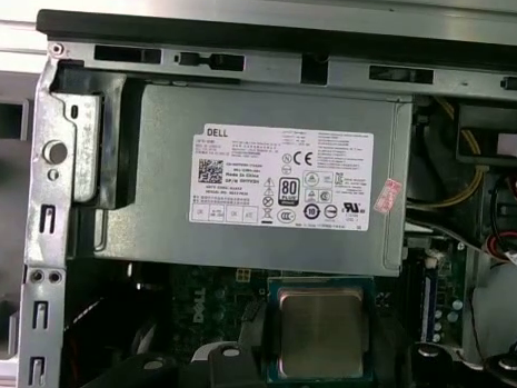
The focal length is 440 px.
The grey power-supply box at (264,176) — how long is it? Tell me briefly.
Best guess, 11.4 centimeters.
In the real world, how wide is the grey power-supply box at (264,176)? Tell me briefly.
Just about 7.7 centimeters.
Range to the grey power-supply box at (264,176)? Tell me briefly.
19.0 centimeters from the camera.
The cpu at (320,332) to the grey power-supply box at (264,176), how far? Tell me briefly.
Straight line: 6.8 centimeters.
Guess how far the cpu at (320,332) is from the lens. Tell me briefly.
Roughly 15.1 centimeters.
